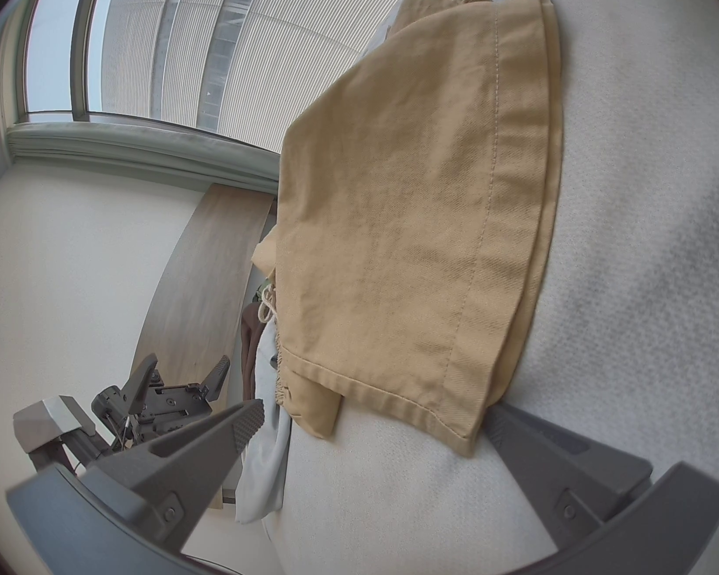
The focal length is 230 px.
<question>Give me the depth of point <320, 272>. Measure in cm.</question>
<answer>13.3 centimetres</answer>
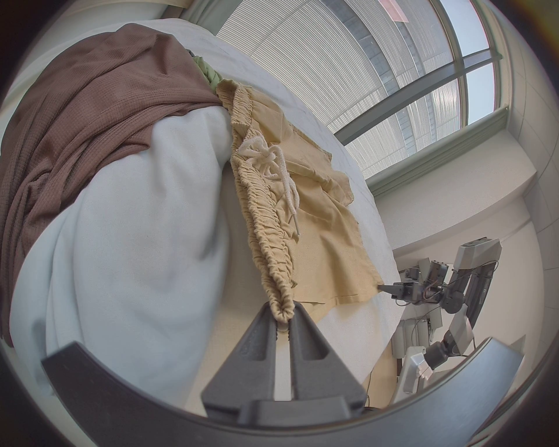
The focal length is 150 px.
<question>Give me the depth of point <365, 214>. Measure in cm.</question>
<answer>63.3 centimetres</answer>
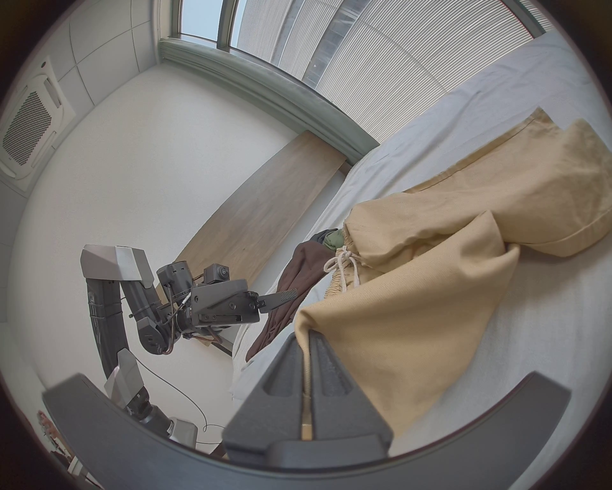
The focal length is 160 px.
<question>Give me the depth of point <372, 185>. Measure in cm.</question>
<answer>51.8 centimetres</answer>
